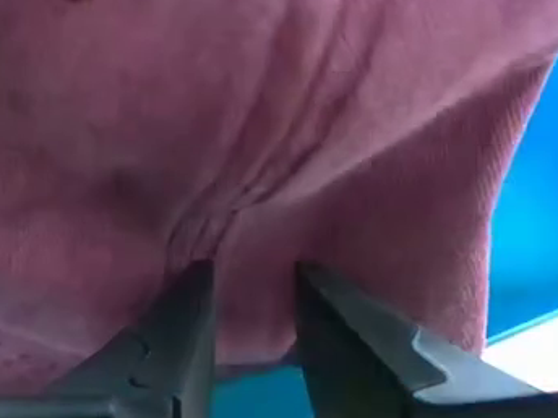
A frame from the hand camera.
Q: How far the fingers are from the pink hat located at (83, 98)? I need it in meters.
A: ~0.053 m.
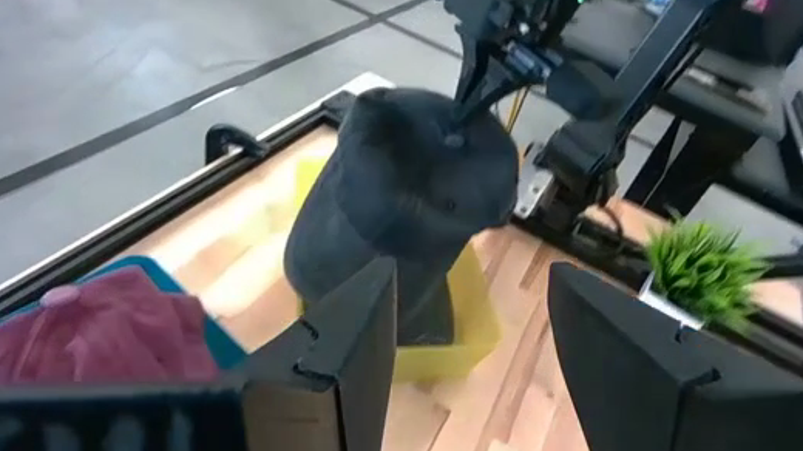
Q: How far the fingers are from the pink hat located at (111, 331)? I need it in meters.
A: ~0.271 m.
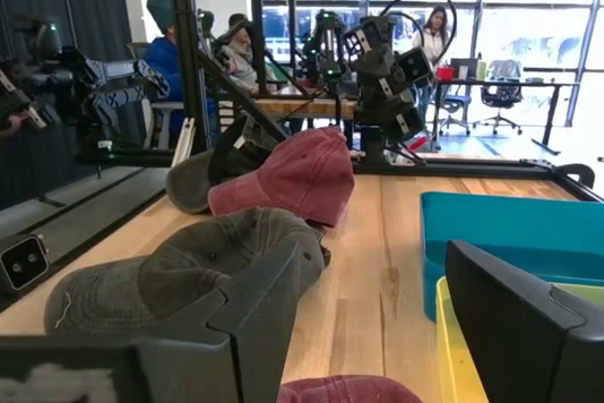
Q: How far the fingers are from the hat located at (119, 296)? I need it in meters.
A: ~0.289 m.
